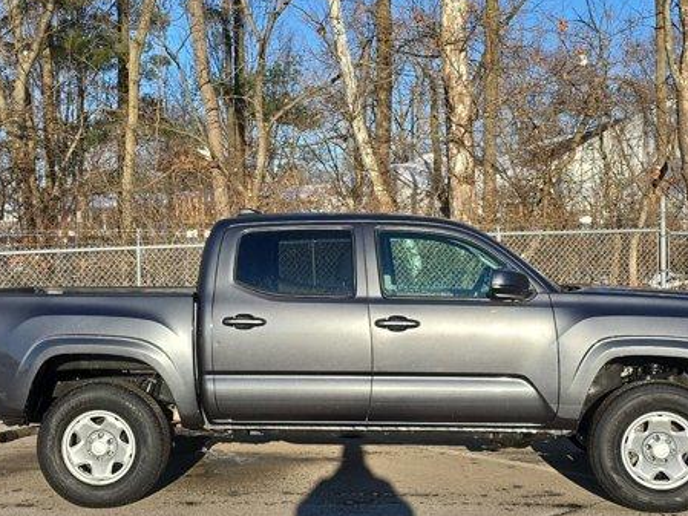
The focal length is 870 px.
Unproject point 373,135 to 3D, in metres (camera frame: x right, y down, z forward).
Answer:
(0.66, -2.75, 19.75)

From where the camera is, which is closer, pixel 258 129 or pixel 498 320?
pixel 498 320

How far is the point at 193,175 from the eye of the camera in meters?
20.8

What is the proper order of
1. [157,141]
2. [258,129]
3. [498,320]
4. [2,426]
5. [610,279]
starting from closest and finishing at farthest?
[498,320], [2,426], [610,279], [258,129], [157,141]

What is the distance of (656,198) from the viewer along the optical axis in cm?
1783

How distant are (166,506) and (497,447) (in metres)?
2.39

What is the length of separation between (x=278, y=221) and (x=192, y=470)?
82.1 inches

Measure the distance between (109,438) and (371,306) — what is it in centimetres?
191

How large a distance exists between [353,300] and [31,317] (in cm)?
206

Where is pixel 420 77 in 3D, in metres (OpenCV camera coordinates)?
(1.72, -4.04, 19.71)

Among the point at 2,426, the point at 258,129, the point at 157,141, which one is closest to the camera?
the point at 2,426

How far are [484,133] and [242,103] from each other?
8.18m

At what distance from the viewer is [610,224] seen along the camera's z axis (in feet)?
58.0

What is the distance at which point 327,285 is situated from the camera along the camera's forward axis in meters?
5.69

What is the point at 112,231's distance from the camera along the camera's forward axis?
1835 centimetres

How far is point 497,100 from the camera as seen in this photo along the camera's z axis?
17.7 metres

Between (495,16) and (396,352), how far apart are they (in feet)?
44.1

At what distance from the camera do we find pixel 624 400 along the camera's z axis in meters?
5.48

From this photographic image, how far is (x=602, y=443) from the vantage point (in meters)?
5.46

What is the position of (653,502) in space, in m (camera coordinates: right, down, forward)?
(1.95, 1.54, 5.40)

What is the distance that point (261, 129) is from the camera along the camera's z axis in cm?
1853

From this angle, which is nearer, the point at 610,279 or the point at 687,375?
the point at 687,375
